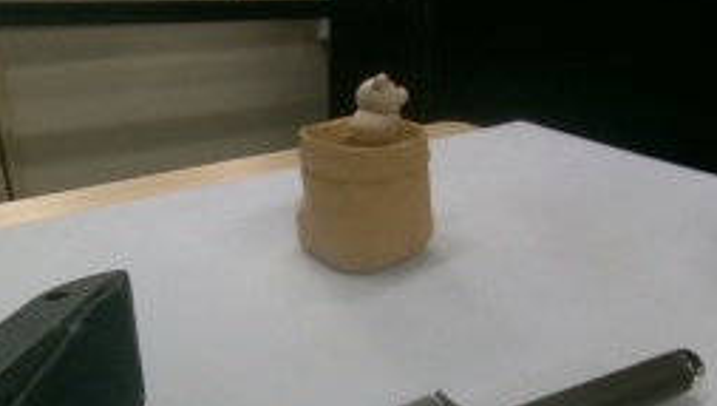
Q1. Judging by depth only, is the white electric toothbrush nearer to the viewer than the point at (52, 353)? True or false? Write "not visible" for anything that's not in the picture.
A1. not visible

Q2. Report the depth value at the cup. [inches] Roughly is fine. Write "not visible" for anything that's not in the picture.
A2. 13in

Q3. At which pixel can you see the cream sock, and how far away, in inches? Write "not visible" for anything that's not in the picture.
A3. not visible

